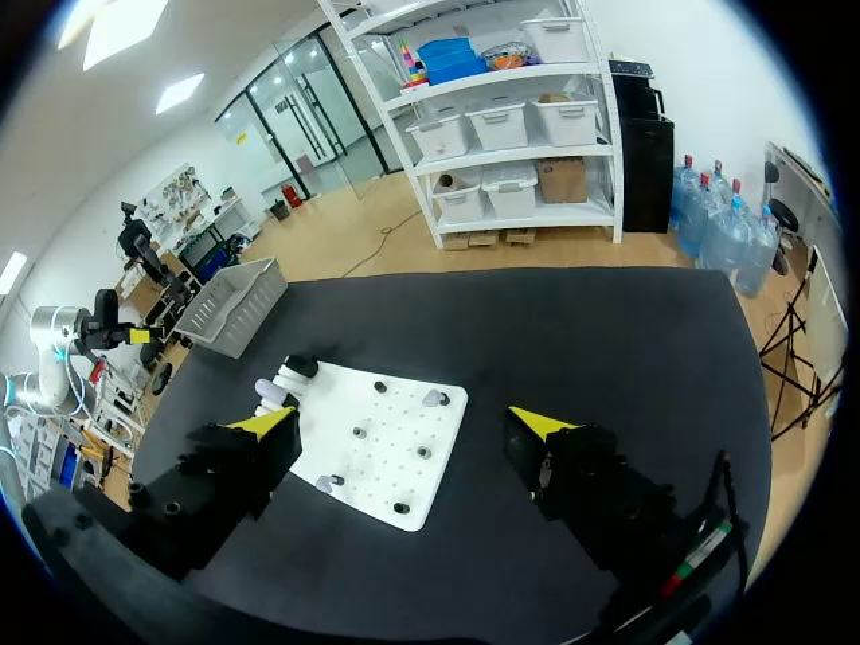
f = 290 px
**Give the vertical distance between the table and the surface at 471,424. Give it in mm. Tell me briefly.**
It's 0 mm up.

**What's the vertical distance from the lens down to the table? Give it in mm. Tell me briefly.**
It's 271 mm up.

